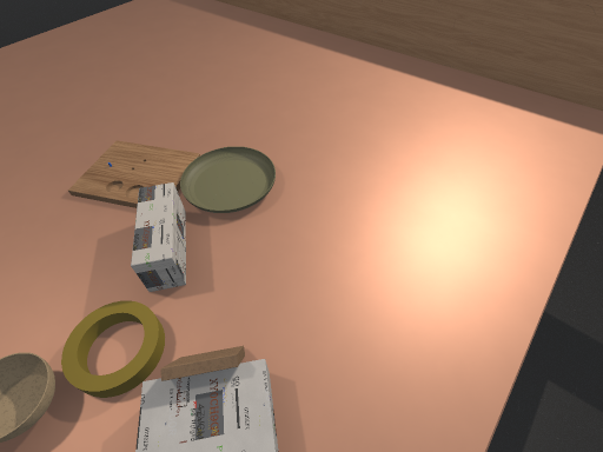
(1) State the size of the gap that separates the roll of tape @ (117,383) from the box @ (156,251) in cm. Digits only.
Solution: 3
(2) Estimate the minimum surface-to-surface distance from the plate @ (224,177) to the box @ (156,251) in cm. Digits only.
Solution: 1
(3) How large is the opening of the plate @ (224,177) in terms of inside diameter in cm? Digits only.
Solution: 16
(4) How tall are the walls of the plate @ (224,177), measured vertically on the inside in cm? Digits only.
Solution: 2
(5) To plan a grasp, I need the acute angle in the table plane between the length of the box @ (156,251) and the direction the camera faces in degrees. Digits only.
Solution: 10
